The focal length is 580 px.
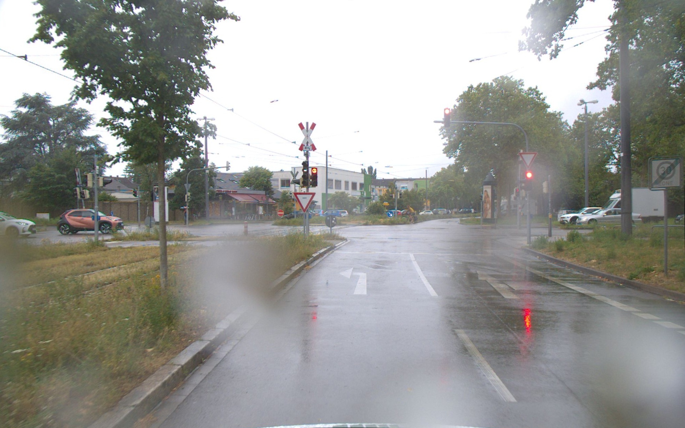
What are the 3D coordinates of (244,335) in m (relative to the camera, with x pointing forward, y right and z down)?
(7.06, -1.27, 1.46)

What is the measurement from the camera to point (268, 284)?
10942 millimetres

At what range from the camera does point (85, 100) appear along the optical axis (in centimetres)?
795

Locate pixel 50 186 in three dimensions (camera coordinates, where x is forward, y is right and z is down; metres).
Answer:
(60.17, -31.13, -2.41)

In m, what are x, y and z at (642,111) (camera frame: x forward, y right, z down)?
(29.77, 15.18, -4.87)

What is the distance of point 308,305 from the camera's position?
21161 millimetres

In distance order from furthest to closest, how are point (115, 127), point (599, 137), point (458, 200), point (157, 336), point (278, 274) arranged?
point (599, 137) > point (458, 200) > point (278, 274) > point (115, 127) > point (157, 336)

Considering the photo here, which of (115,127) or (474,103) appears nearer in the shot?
(115,127)

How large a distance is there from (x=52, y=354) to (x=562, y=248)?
17936mm

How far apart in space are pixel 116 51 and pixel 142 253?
1278cm

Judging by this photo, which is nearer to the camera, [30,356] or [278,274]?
[30,356]

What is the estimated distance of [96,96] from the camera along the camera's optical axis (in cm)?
787

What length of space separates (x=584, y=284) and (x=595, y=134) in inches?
1914

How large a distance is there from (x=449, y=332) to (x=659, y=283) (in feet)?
22.9

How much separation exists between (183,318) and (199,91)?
3149 mm

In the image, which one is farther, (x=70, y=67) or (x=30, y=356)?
(x=70, y=67)

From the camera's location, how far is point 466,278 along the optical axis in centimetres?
1327

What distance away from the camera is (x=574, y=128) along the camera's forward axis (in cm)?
5637

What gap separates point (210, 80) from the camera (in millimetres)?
7757

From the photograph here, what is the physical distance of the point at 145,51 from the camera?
25.5ft

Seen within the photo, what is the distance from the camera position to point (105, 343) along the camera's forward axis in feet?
17.4

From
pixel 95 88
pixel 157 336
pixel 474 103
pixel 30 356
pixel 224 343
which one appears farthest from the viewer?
pixel 474 103

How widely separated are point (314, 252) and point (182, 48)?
1121 cm
